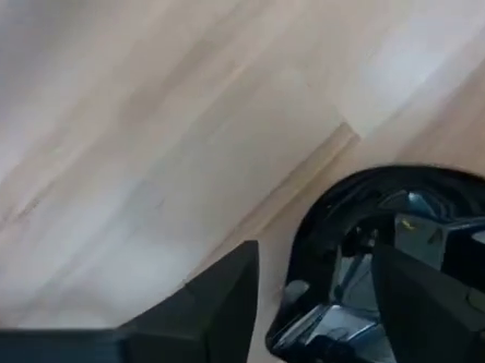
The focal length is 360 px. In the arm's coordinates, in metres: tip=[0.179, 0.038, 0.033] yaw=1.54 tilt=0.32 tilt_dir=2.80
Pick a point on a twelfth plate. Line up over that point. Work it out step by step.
Twelfth plate: pixel (336, 207)
Where the gripper would land: (307, 242)
Error right in the image ≈ 0.012 m
Error up in the image ≈ 0.014 m
Image right, in the arm's axes = (cos(yaw), sin(yaw)) = (cos(1.54), sin(1.54)) = (0.031, 1.000)
Image up, in the arm's axes = (-sin(yaw), cos(yaw)) = (-1.000, 0.031)
Move = error right × image right + error up × image up = 0.012 × (0.031, 1.000) + 0.014 × (-1.000, 0.031) = (-0.014, 0.012) m
Target = tip + move = (0.179, 0.038) + (-0.014, 0.012) = (0.165, 0.050) m
Length of the move = √((-0.014)² + 0.012²) = 0.018 m
Lined up to begin with (within 0.02 m)? 0.018 < 0.02, so yes
